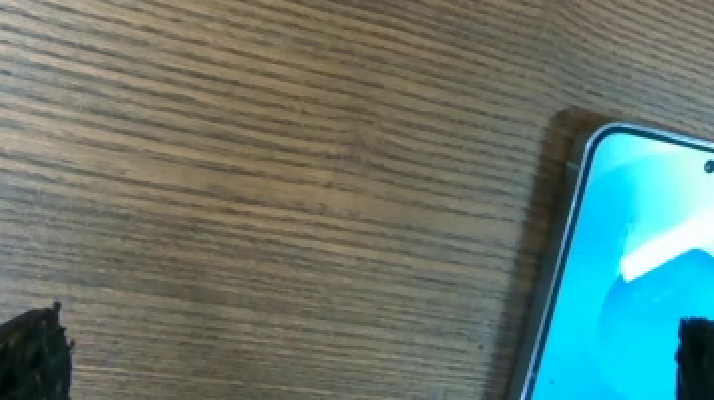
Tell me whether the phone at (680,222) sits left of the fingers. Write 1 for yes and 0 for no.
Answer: 0
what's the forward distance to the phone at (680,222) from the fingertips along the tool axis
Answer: Along the tool axis, the phone at (680,222) sits beyond the tool tip by 0.061 metres.
